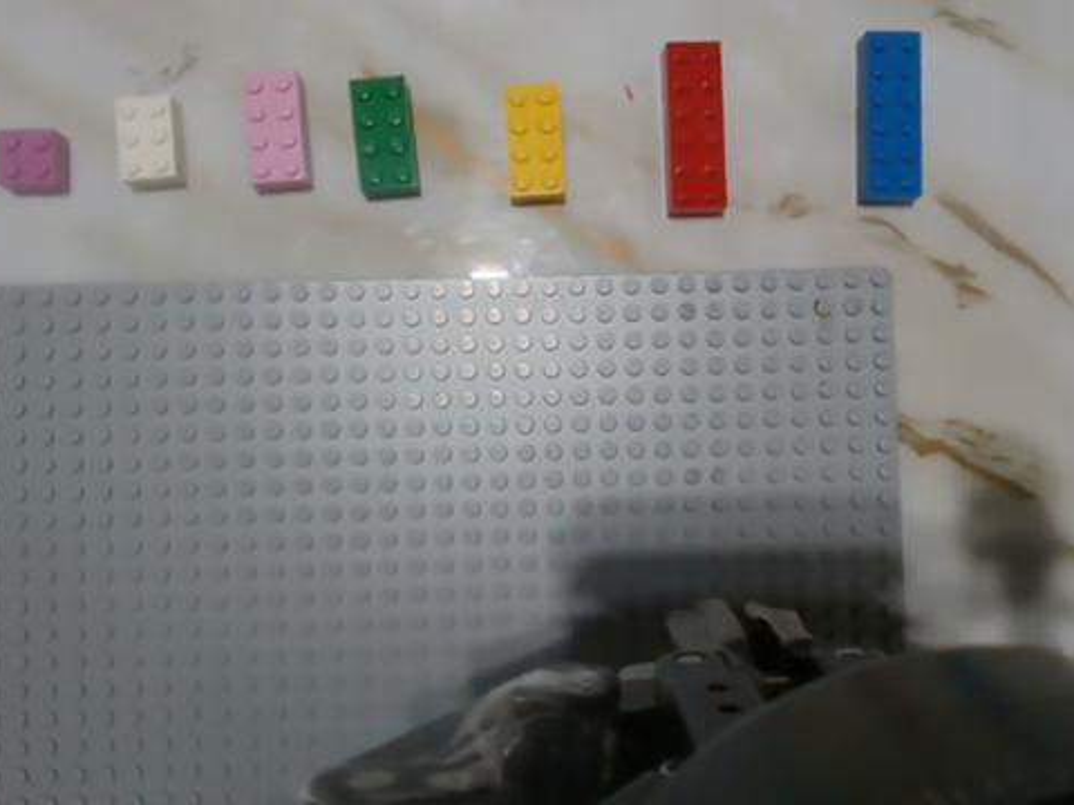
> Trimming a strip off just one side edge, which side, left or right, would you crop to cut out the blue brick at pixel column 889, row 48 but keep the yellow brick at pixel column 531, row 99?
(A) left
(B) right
B
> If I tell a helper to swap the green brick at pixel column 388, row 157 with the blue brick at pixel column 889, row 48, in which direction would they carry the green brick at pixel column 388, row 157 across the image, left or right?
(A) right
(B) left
A
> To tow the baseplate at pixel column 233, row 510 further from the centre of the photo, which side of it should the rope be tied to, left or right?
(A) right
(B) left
B
